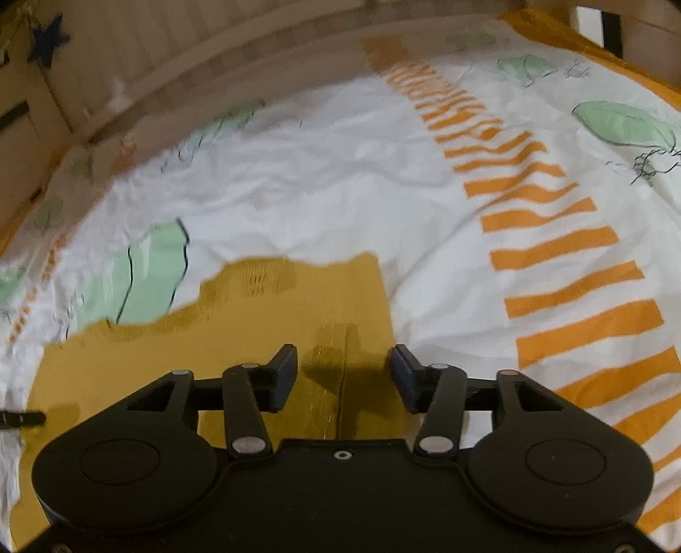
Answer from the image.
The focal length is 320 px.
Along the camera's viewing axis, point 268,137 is 16.6 inches out.
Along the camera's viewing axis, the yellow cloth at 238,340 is 7.1 inches out.
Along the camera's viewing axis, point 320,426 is 5.2 inches out.
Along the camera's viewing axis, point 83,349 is 9.7 inches out.
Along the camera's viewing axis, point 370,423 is 5.0 inches out.
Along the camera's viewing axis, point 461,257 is 7.0 inches out.
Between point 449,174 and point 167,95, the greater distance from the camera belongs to point 167,95.
